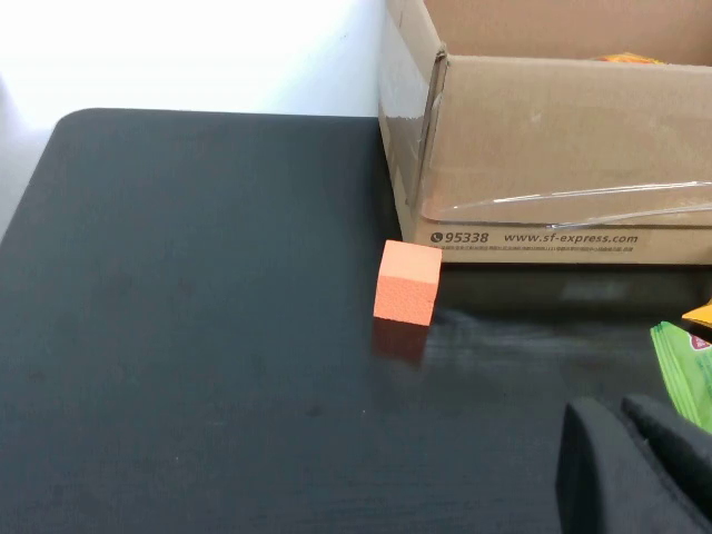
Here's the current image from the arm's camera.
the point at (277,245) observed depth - 48 cm
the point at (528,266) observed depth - 49 cm
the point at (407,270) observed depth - 42 cm
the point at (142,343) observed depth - 40 cm
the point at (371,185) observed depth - 55 cm
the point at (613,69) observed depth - 39 cm
